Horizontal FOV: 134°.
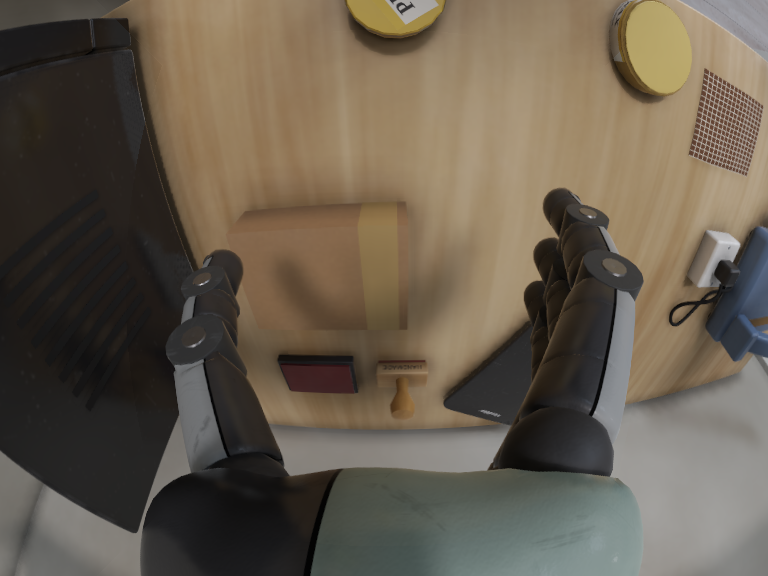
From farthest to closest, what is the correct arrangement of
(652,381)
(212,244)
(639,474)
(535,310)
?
(652,381) → (639,474) → (212,244) → (535,310)

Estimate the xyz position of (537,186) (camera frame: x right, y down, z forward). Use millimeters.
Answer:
(137, -91, 263)

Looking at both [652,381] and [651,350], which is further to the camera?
[652,381]

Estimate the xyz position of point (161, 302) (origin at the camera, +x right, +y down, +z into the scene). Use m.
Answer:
(-0.206, 0.013, 0.256)

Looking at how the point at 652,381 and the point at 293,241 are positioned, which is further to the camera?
the point at 652,381

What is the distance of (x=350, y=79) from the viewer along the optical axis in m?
0.215

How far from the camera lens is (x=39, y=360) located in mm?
118

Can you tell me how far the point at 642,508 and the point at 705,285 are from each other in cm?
37.7

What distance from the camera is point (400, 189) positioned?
0.272 m

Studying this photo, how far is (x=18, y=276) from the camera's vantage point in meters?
0.105

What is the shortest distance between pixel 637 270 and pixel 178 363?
12.7 cm

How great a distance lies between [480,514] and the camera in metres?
0.029

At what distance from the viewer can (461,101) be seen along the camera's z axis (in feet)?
0.730

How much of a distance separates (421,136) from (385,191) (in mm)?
57

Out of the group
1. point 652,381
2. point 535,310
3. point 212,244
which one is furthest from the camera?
point 652,381

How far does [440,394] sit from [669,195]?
39.7cm

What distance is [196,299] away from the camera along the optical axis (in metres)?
0.103

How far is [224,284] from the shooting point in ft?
0.376

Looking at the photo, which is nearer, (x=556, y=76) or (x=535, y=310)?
(x=535, y=310)

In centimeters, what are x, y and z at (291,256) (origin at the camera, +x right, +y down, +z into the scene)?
(-7.6, -2.6, 26.3)

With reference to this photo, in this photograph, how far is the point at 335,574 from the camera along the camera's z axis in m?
0.022

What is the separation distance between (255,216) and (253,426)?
0.791 ft

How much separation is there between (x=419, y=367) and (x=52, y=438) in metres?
0.378
